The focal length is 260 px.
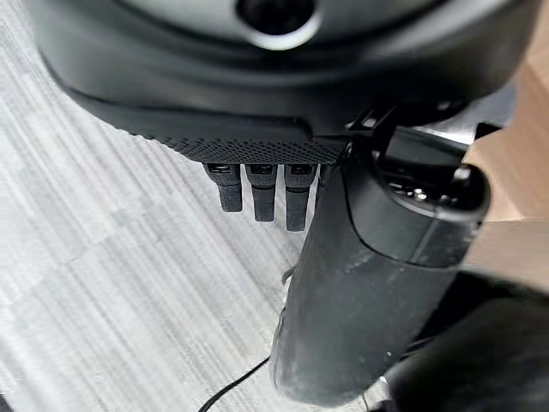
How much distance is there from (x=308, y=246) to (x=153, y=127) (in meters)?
0.052

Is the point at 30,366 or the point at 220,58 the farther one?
the point at 30,366

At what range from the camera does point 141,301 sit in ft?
2.124

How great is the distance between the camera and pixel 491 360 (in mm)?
84

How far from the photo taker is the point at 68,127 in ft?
2.195

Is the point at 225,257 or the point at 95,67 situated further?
the point at 225,257

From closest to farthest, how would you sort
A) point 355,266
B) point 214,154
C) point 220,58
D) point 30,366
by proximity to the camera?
point 220,58 → point 355,266 → point 214,154 → point 30,366

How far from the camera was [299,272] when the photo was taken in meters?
0.085

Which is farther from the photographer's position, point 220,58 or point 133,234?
point 133,234

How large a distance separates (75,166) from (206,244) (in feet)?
1.272

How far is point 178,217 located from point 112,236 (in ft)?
0.552

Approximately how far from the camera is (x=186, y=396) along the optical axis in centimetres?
63.6

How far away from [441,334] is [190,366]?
2.285ft

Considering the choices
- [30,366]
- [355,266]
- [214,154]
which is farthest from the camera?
[30,366]

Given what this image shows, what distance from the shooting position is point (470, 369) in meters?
0.088

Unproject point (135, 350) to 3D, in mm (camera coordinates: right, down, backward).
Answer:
(-372, 327, -639)

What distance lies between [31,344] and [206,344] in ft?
1.408

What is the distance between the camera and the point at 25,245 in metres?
0.647

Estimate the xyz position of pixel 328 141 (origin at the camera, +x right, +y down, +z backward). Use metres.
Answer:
(0.010, -0.019, -0.065)

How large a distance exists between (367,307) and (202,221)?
2.112 ft

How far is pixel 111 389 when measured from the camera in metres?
0.631

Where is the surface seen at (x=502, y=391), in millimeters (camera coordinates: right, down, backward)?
(65, 53, -78)

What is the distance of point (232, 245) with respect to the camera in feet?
2.181
